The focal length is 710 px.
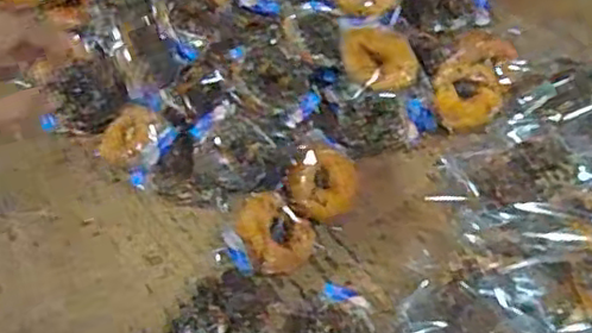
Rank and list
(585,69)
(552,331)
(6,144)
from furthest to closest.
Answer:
(585,69) → (6,144) → (552,331)

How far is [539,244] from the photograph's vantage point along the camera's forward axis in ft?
2.612

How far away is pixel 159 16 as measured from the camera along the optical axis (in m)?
0.870

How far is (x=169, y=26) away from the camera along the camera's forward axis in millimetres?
868

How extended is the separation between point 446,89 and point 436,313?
0.287m

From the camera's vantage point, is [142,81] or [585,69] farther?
[585,69]

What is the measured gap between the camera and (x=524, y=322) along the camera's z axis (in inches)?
31.00

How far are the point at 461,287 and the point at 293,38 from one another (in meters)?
0.361

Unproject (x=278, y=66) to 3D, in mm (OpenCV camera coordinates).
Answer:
(-22, -125, 875)

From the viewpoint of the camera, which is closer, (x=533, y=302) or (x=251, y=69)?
(x=533, y=302)

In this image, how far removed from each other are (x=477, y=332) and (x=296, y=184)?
0.253 metres

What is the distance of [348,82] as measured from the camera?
2.854ft

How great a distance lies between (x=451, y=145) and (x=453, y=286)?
20.0 centimetres

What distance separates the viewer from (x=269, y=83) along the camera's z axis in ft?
2.870

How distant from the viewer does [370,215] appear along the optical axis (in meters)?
0.912

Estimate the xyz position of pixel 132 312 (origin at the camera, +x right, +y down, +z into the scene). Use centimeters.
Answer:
(-18.8, 16.6, 81.7)

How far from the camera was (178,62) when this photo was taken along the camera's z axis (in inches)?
34.54

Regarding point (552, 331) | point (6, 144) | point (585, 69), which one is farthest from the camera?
point (585, 69)

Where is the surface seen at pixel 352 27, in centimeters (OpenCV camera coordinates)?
(7.0, -17.4, 88.9)

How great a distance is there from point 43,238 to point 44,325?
0.335ft

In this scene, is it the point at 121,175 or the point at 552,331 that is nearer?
the point at 552,331

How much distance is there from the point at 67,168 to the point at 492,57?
563 mm

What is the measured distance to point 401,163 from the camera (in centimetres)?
92.9
